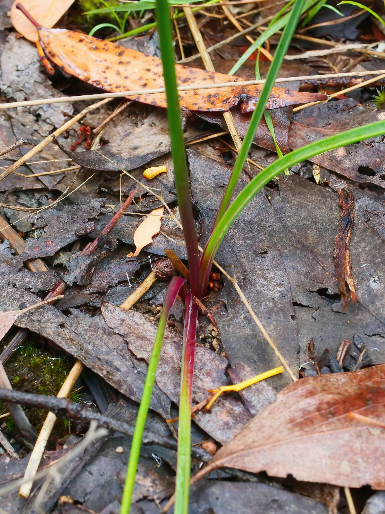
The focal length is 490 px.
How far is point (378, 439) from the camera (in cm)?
10.9
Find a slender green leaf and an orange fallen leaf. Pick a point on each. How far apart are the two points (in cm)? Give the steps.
Slender green leaf: pixel (268, 114), depth ≈ 15.8 cm
Orange fallen leaf: pixel (148, 73), depth ≈ 16.9 cm
Difference across the image ≈ 4.3 cm
Depth difference = 16.9 - 15.8 = 1.1 cm
Straight-line distance = sqrt(difference across the image^2 + depth difference^2) = sqrt(4.3^2 + 1.1^2) = 4.4 cm
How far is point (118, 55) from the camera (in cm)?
17.3
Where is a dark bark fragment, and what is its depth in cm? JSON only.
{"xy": [345, 249], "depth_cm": 13.8}
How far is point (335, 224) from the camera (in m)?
0.142
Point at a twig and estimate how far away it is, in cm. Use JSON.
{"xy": [211, 69], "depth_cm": 17.5}
